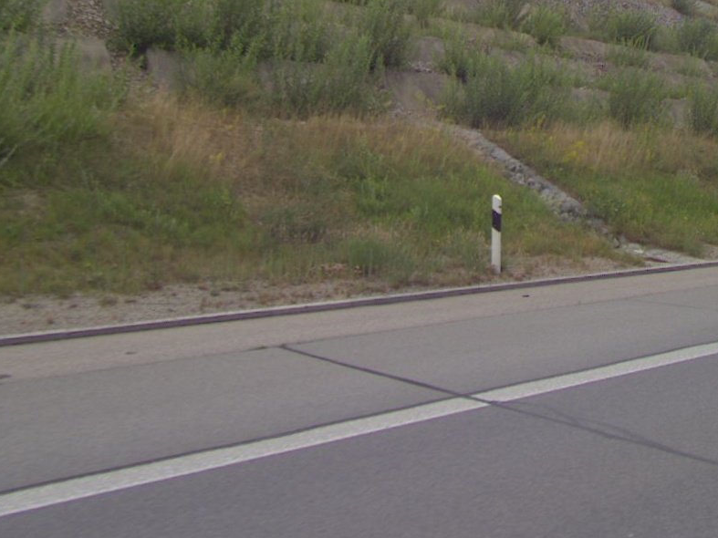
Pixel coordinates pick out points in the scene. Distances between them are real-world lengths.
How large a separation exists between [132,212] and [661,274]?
303 inches

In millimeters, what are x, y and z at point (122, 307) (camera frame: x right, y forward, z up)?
(-2388, 9489, -362)

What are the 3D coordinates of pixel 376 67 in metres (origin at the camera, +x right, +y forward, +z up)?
(0.38, 19.24, 4.17)

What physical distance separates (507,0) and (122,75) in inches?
837

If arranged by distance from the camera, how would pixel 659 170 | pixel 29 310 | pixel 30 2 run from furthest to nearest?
pixel 659 170, pixel 30 2, pixel 29 310

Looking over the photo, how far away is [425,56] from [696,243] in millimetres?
11774

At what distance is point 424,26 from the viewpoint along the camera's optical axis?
87.2 feet

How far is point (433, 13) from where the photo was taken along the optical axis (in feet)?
89.9

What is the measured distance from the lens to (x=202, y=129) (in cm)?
1476

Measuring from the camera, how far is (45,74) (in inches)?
588

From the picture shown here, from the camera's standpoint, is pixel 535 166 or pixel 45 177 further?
pixel 535 166

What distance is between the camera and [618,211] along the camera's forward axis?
17.0 metres

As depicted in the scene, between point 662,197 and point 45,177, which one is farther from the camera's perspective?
point 662,197

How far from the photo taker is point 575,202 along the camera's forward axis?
1710cm

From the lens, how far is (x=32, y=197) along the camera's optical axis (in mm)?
11663

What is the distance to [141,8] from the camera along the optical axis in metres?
18.6

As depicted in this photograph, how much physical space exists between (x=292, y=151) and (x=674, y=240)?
7.06 m

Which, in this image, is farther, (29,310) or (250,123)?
(250,123)

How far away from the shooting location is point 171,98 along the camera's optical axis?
16104 mm

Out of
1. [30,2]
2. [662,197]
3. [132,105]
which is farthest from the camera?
[662,197]

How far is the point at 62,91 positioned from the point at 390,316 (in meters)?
6.76

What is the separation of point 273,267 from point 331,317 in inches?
80.9

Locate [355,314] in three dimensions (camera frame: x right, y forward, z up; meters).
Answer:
(-0.03, 9.77, -0.46)
